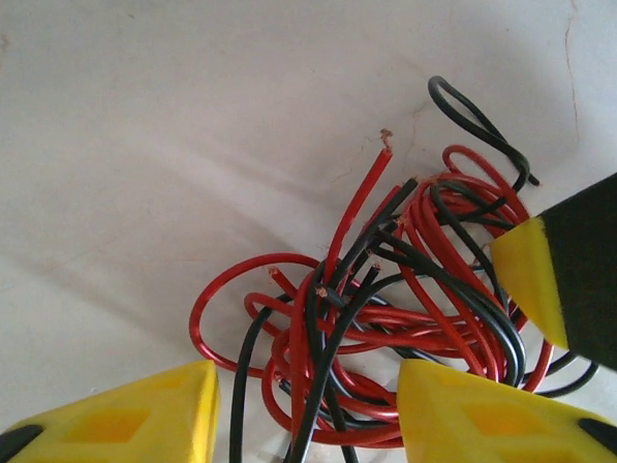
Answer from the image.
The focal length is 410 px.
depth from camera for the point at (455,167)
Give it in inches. 7.4 in
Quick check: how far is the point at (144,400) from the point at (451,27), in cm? 21.1 cm
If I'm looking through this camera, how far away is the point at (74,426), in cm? 6.4 cm
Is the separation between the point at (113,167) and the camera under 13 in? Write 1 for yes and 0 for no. 1
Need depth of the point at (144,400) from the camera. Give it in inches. 2.8 in
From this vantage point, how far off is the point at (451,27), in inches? 8.0 in
